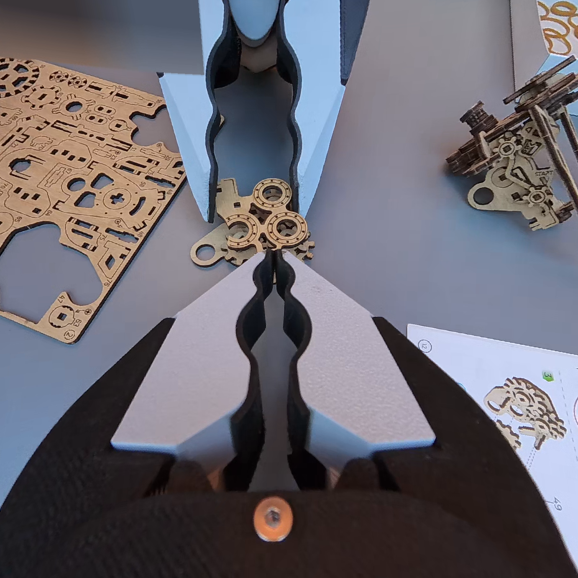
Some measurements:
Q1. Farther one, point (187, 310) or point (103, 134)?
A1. From the camera's viewpoint, the farther of point (187, 310) and point (103, 134) is point (103, 134).

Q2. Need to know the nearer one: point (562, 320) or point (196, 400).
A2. Of the two, point (562, 320) and point (196, 400), the one nearest the camera is point (196, 400).

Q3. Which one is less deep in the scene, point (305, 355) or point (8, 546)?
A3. Comparing point (305, 355) with point (8, 546), the nearer to the camera is point (8, 546).

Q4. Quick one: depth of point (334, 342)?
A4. Looking through the camera, point (334, 342) is about 8.9 centimetres away.

